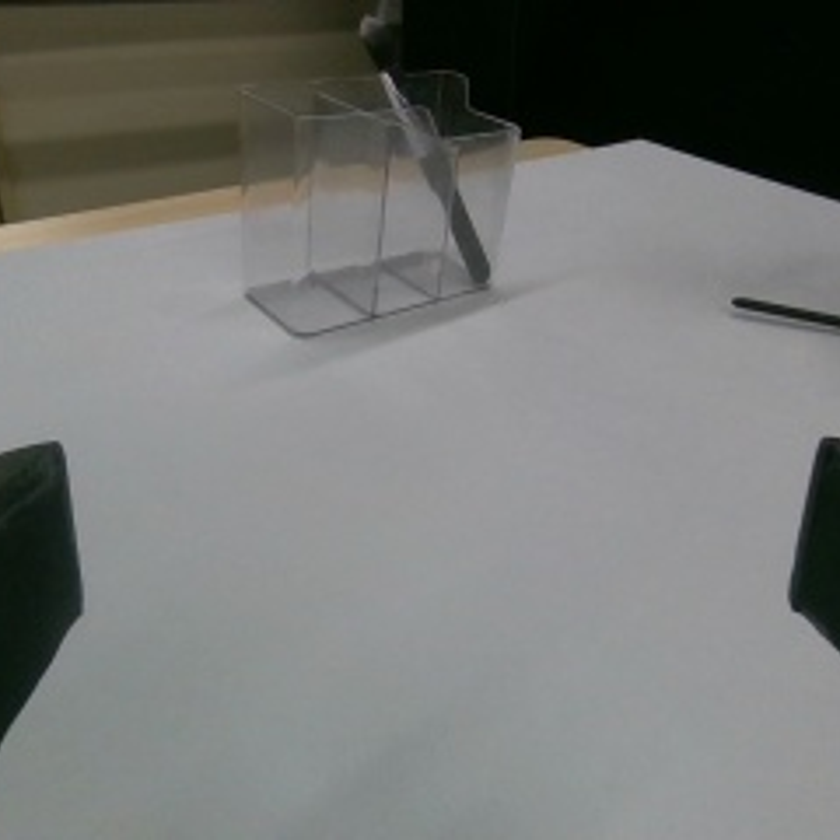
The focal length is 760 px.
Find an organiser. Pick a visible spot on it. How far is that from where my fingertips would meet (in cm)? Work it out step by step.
Where the fingertips would meet: at (422, 471), depth: about 11.4 cm
Organiser: at (379, 162), depth: about 32.9 cm
Forward = object depth - fingertip depth = 32.9 - 11.4 = 21.5 cm
Right of the fingertips: about 0.0 cm
Down from the fingertips: about -11.9 cm
Straight-line distance = sqrt(forward^2 + right^2 + down^2) = sqrt(21.5^2 + 0.0^2 + (-11.9)^2) = 24.6 cm
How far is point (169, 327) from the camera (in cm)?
35.9
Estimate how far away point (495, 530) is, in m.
0.257
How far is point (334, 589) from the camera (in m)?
0.231
